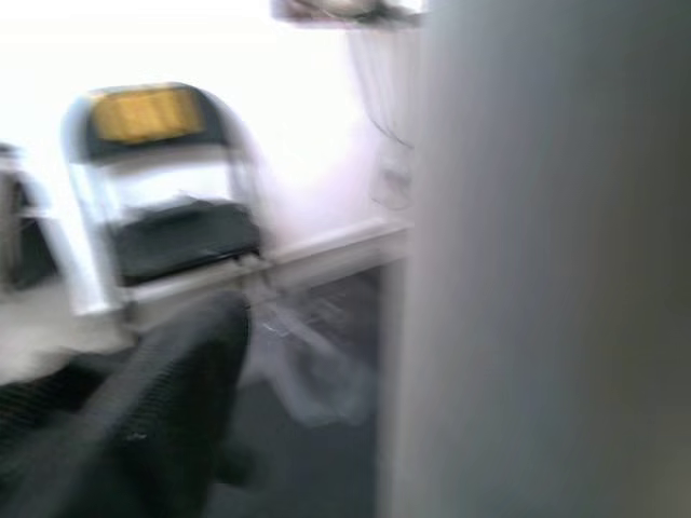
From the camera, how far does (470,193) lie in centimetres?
6.8

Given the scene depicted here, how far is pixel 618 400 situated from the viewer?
0.067 m

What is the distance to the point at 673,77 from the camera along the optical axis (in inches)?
2.02

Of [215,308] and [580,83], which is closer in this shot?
[580,83]

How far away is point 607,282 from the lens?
61 millimetres

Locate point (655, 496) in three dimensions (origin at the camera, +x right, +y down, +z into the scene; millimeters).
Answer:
(49, 39, 70)

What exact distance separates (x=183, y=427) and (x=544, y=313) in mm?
59

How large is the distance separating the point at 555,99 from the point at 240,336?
0.068 m

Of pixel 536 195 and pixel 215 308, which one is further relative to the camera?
pixel 215 308

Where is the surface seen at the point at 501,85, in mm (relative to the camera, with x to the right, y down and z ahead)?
(21, -24, 61)

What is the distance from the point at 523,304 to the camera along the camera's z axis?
0.069m

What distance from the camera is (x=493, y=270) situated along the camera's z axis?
0.228ft

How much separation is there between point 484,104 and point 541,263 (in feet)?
0.082

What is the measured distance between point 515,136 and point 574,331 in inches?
1.20

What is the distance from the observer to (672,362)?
0.201 feet

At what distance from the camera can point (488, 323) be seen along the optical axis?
0.073m

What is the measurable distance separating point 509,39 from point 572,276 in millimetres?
34

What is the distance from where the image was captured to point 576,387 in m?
0.069

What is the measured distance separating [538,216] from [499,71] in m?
0.021

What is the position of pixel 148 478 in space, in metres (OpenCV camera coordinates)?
(-0.029, 0.032, 0.063)
